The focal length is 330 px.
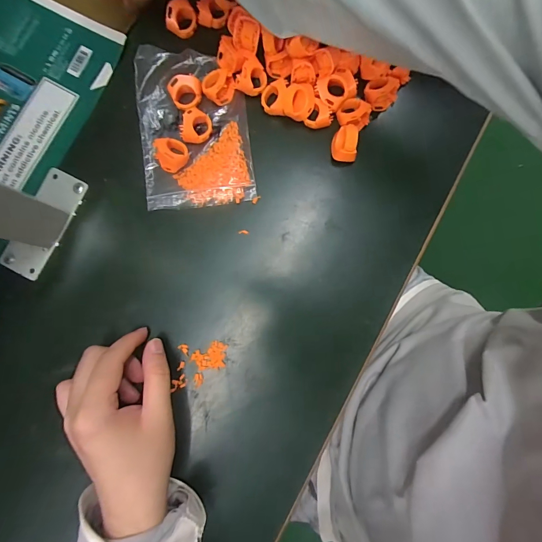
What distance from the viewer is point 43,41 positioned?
33.0 cm

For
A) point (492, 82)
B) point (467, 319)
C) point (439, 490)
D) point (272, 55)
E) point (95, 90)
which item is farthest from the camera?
point (467, 319)

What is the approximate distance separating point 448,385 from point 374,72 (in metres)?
0.309

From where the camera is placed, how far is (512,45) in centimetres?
17.7

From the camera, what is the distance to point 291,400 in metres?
0.470

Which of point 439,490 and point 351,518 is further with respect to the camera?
point 351,518

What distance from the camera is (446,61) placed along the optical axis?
0.201 metres

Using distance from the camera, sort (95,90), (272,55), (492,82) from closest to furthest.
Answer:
(492,82), (272,55), (95,90)

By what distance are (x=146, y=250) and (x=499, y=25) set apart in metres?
0.303

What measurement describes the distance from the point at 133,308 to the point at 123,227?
0.076 meters

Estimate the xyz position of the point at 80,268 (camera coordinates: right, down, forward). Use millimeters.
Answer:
(-175, -3, 305)

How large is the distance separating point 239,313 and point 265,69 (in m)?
0.279

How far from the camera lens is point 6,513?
0.330 m

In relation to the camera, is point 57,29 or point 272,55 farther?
point 57,29

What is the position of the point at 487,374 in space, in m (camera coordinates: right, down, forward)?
(0.191, 0.091, 0.294)

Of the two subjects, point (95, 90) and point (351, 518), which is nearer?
point (95, 90)

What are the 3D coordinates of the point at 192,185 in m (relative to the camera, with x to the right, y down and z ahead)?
(-0.072, -0.078, 0.304)

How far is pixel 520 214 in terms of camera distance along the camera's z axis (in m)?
0.543

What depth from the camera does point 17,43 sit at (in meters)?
0.327

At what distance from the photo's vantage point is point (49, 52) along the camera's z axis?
1.080ft

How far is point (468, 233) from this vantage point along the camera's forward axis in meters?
0.588

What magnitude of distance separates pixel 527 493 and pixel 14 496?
0.451 metres

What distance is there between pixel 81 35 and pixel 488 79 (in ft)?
1.186
